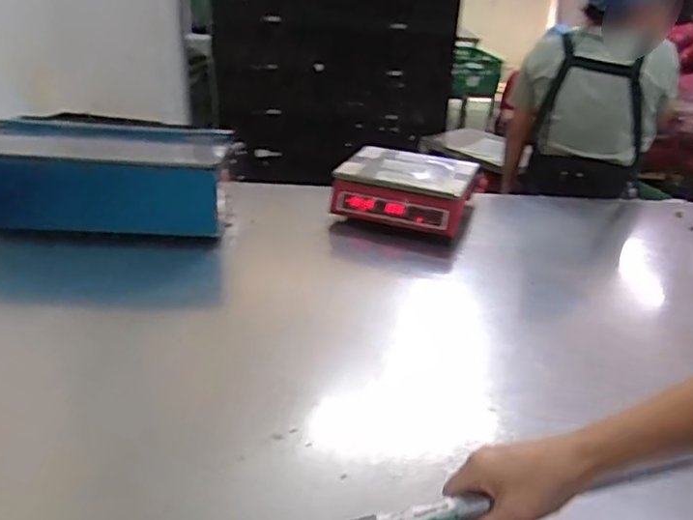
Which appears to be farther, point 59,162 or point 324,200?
point 324,200

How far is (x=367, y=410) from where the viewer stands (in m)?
1.23

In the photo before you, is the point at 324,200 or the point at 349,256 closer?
the point at 349,256

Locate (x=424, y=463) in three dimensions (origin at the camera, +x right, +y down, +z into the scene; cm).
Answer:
(16.2, 42.1, 123.7)

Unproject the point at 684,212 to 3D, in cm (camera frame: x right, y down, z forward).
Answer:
(92.5, -13.1, 159.6)

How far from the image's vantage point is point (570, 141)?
185.5 cm

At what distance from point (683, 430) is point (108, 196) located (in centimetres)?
113.1

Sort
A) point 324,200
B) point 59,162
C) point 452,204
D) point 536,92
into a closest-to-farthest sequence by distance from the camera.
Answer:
point 59,162 < point 452,204 < point 324,200 < point 536,92

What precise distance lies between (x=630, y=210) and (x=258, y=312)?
3.663ft

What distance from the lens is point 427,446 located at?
4.016 ft

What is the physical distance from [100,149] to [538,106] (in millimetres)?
1274

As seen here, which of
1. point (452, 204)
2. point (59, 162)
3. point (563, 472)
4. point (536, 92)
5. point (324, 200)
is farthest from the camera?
point (536, 92)

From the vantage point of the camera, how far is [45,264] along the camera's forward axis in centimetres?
126.0

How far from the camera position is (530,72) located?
2068 mm

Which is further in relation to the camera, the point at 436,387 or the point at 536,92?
the point at 536,92

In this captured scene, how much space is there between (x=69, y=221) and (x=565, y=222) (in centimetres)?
116.0

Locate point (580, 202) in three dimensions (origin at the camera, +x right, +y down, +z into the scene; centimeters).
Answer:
(66.7, -16.4, 168.0)

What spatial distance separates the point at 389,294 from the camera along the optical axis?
3.949ft

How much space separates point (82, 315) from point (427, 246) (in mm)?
741

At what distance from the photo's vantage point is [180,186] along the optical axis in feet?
4.00

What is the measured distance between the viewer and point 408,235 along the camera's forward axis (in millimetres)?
1377

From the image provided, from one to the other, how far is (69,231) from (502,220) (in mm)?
962

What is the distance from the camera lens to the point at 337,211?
4.677 feet
